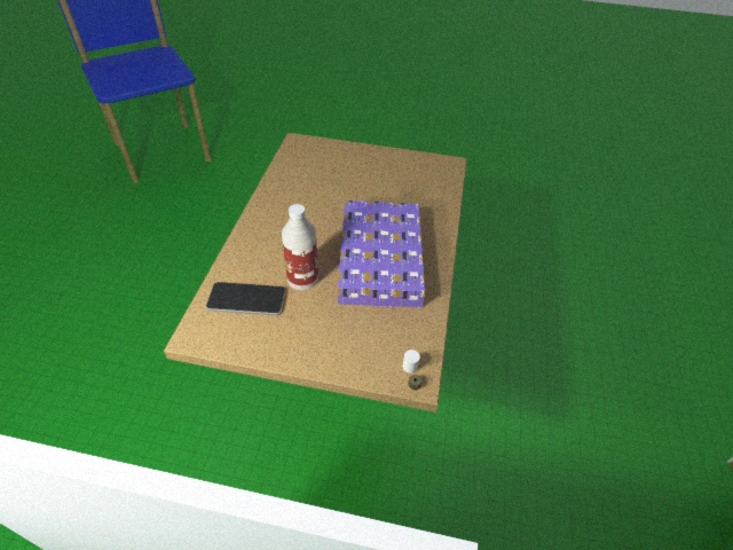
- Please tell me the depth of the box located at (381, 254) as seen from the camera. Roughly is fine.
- 1084 mm
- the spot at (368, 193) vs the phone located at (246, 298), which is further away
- the spot at (368, 193)
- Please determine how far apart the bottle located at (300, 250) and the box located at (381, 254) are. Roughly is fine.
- 187 mm
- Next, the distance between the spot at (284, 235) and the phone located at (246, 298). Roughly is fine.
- 167 mm
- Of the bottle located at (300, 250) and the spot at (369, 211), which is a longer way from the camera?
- the spot at (369, 211)
